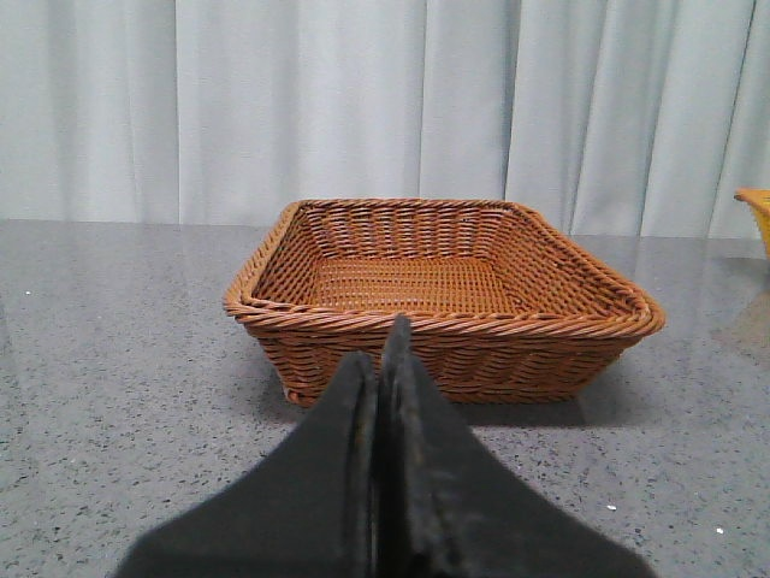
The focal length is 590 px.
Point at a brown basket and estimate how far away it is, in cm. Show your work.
Pixel: (439, 316)
Opposite edges: (224, 304), (650, 297)
Span in pixels = √((650 - 224)² + (304 - 297)²) = 426 px
Real span ≈ 23.9 cm
Depth = focal length · real span / span in pixels = 590 · 23.9 / 426 = 33.1 cm
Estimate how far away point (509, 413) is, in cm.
34.0
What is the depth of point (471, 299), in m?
0.496
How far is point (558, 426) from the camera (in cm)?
33.0
